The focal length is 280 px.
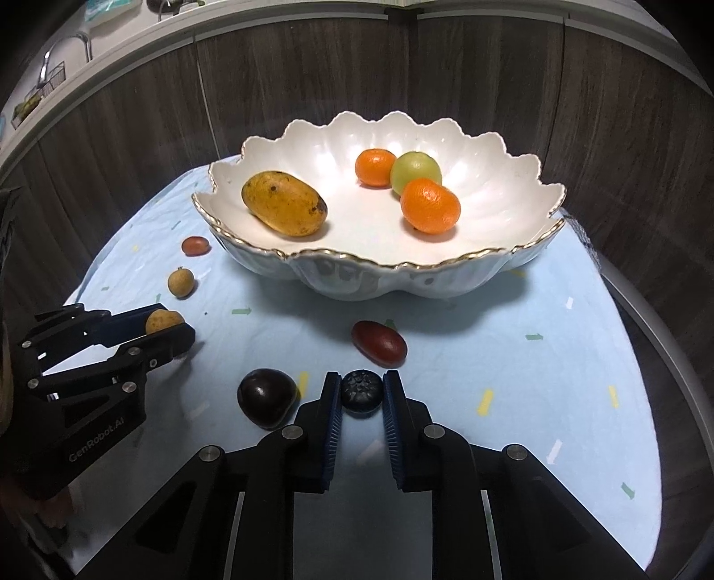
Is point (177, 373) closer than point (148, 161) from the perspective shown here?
Yes

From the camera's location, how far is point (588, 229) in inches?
10.98

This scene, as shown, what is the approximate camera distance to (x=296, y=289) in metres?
0.185

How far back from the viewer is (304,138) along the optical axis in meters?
0.263

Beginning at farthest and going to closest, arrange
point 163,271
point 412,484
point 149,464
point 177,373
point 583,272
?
point 163,271
point 583,272
point 177,373
point 149,464
point 412,484

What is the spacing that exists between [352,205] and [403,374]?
16.6 cm

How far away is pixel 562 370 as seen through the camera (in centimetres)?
13.0

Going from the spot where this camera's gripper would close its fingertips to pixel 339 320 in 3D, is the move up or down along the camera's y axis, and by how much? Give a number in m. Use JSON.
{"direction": "up", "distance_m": 0.029}

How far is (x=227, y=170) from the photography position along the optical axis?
20.0cm

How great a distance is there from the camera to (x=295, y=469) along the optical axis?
6.4cm

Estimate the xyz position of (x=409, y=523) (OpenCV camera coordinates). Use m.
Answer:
(0.021, 0.093, 0.091)

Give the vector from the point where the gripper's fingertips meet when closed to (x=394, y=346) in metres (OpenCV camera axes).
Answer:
(0.016, -0.017, 0.009)

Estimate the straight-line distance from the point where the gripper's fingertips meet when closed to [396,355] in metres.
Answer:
0.022

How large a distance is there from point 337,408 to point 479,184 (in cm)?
24.6

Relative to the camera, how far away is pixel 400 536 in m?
0.087

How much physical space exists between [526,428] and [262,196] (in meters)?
0.222

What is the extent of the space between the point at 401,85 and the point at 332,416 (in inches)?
26.92

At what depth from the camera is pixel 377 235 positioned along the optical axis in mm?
209

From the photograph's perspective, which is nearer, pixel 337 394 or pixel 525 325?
pixel 337 394

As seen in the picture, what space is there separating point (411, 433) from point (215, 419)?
0.108 metres

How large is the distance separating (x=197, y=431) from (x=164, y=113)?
55.6 centimetres

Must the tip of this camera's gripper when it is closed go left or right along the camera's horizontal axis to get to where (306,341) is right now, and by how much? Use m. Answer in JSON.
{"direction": "left", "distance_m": 0.033}

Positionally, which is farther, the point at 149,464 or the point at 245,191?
the point at 245,191

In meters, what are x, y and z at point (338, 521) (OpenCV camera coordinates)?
(-0.010, 0.093, 0.094)

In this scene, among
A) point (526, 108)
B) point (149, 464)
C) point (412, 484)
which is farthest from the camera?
point (526, 108)

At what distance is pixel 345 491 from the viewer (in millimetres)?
103

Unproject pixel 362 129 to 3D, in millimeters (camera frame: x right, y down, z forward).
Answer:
(2, -212, 278)
